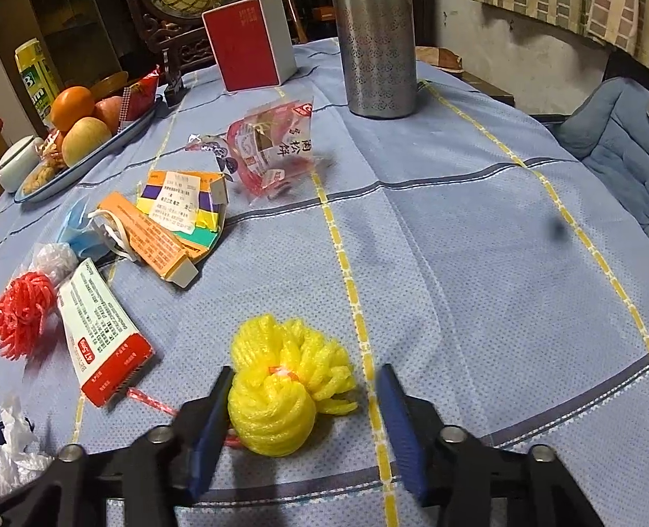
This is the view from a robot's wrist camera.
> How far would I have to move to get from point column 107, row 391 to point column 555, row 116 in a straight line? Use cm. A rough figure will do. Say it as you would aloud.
one hundred centimetres
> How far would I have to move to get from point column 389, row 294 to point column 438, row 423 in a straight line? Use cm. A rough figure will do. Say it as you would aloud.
eight centimetres
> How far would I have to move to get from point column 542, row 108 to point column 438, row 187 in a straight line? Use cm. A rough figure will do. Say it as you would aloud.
one hundred thirteen centimetres
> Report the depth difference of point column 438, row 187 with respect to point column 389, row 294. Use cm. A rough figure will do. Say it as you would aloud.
five centimetres
